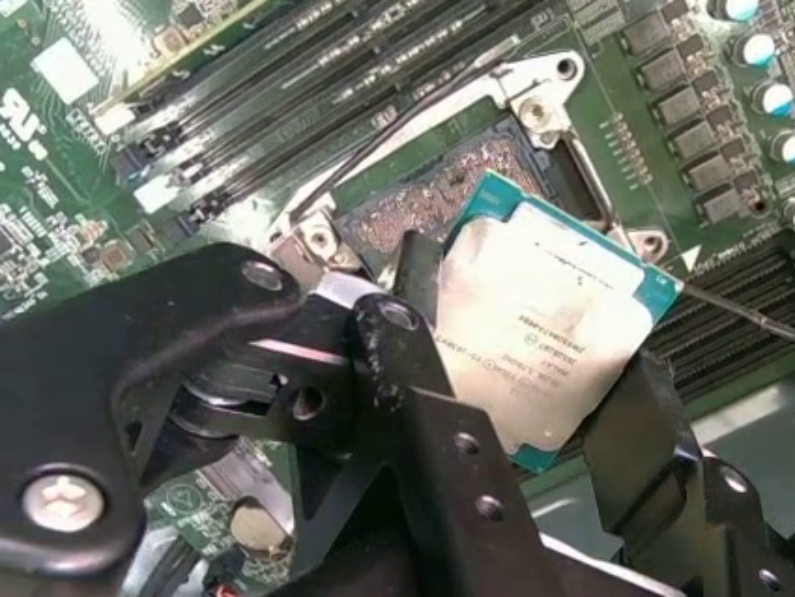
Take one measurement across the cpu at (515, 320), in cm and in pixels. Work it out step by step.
Real size ≈ 4.3 cm
Edge pixels: (438, 271), (613, 382)
Size in the image = √((613 - 438)² + (382 - 271)²) = 207 px
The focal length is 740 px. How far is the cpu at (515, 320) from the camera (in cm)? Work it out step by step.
Distance = focal length × real size / size in the image = 740 × 4.3 / 207 = 15.4 cm
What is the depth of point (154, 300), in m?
0.091
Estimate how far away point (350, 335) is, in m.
0.113
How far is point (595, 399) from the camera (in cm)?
15.6
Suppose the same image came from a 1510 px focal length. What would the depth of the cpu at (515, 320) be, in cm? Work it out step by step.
Distance = focal length × real size / size in the image = 1510 × 4.3 / 207 = 31.4 cm
